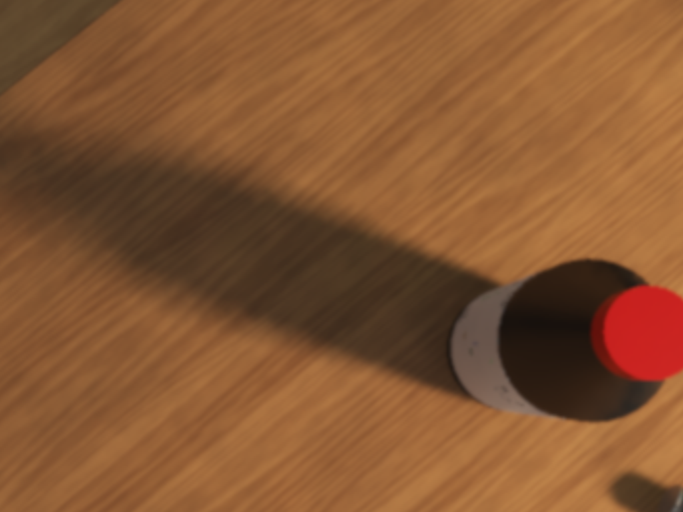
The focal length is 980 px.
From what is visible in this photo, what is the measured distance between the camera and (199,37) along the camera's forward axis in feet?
1.727

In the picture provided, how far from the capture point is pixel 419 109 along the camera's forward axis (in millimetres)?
529

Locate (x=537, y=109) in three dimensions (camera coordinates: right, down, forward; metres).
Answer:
(0.103, -0.078, 0.533)

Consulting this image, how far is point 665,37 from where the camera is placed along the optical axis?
0.543m

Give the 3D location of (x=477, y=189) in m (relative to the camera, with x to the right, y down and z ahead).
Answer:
(0.071, -0.035, 0.526)

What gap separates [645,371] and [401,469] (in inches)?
8.28

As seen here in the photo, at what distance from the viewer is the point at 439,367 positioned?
0.513 meters

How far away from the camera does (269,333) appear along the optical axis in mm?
509

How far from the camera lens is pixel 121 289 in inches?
19.96

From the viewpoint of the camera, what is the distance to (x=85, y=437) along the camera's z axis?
496mm

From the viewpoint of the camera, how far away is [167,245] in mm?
511

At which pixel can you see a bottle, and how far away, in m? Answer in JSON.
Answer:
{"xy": [571, 343], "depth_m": 0.348}
